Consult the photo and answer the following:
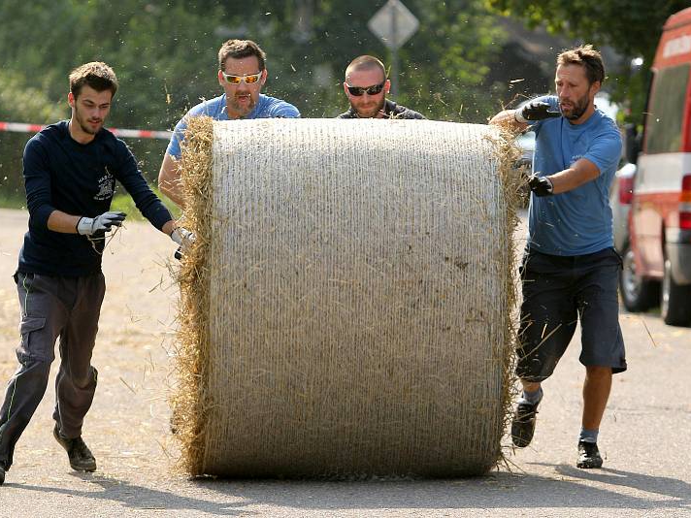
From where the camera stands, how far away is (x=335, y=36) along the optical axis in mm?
73000

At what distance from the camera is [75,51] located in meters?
72.1

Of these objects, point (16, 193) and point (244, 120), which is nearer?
point (244, 120)

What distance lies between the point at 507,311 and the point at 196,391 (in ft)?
4.39

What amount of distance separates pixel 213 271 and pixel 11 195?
36.0m

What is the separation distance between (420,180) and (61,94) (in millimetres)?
51865

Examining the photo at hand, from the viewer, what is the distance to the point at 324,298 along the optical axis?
45.1ft

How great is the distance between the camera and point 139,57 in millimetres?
69177

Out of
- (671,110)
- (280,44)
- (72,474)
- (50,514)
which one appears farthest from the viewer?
(280,44)

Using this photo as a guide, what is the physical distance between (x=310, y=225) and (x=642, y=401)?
7514 millimetres

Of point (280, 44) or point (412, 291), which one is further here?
point (280, 44)

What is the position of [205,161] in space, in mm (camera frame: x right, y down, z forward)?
(-591, -411, 14178)

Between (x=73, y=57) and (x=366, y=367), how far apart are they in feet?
191

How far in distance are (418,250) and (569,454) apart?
3475 millimetres

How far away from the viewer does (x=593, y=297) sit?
52.7 ft

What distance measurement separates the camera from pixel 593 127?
16.0 m

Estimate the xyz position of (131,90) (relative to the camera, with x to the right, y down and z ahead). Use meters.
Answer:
(-3.85, -3.03, 60.49)

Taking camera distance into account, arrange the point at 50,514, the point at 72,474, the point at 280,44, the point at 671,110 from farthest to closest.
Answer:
1. the point at 280,44
2. the point at 671,110
3. the point at 72,474
4. the point at 50,514

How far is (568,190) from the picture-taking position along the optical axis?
15.5m

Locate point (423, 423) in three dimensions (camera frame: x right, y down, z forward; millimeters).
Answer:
(331, 696, 14227)

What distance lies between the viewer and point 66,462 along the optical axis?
16184 millimetres

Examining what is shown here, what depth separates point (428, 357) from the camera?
45.7 ft
